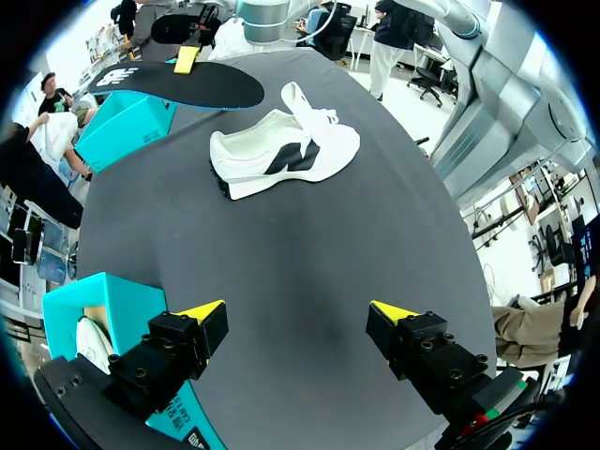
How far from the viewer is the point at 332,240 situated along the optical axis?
0.326m

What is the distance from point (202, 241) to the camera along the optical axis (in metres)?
0.309

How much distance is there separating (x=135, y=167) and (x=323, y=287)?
1.737ft

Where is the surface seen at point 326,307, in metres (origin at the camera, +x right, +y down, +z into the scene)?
(0.043, 0.118, 0.284)

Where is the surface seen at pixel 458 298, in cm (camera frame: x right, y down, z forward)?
(33.5, 14.4, 29.4)

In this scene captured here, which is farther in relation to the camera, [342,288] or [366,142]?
[366,142]

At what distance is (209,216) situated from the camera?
1.076ft

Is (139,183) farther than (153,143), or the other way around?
(153,143)

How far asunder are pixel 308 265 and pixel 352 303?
0.300 ft

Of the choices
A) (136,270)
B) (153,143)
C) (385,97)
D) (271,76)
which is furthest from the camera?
(385,97)

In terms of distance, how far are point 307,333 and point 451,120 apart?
911mm

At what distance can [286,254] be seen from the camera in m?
0.312

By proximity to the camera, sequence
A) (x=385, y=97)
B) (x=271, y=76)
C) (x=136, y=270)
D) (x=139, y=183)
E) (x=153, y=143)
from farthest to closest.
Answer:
(x=385, y=97)
(x=271, y=76)
(x=153, y=143)
(x=139, y=183)
(x=136, y=270)

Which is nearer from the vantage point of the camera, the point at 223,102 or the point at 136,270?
the point at 223,102

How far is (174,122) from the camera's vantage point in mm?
430

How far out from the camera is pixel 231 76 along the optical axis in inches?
7.78

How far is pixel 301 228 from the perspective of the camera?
0.330 meters

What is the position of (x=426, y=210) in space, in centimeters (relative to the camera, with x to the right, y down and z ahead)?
(27.6, -4.2, 36.4)

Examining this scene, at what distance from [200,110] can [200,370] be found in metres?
0.618

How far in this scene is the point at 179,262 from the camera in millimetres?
292

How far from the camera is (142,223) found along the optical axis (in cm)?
31.2

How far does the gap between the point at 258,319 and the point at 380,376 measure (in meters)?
0.225

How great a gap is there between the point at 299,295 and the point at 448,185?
0.765 metres
